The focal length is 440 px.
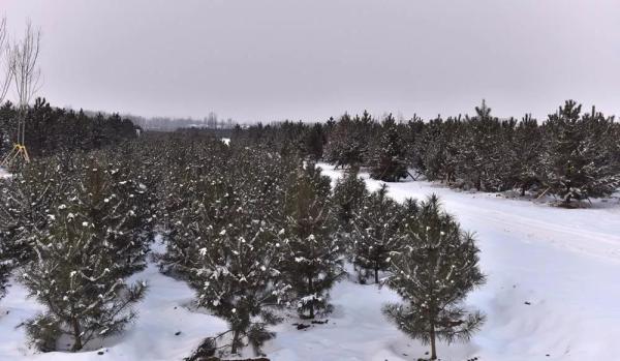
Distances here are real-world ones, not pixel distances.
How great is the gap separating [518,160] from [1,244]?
2687 cm

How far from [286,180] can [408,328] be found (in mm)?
11511

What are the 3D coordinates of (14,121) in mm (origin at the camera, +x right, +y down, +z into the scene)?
(-30316, -6053, 45594)

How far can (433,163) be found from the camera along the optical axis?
35625 millimetres

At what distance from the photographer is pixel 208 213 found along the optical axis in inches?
471

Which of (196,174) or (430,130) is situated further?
(430,130)

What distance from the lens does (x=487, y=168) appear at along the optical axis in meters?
30.4

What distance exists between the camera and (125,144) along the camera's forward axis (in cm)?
4725

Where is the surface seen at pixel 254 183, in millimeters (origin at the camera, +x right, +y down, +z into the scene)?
(-2694, 151, 21625)

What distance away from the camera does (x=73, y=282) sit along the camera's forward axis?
9164mm

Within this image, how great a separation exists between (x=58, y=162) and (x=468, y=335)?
2602cm

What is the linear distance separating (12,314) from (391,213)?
37.7 feet

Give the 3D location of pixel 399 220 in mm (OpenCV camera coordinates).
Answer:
(3115, 1404, 15461)

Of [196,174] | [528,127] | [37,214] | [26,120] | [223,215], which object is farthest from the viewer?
[26,120]

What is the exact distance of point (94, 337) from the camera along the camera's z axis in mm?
10352

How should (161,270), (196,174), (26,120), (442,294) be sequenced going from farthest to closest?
1. (26,120)
2. (196,174)
3. (161,270)
4. (442,294)

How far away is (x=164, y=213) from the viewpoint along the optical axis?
1823 centimetres

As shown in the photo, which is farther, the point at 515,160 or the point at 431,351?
the point at 515,160

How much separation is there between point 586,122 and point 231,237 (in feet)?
76.9

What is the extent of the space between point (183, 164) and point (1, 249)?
817 inches

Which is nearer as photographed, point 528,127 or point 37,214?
point 37,214

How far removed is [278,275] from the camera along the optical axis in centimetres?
1027

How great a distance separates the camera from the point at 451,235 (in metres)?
9.51
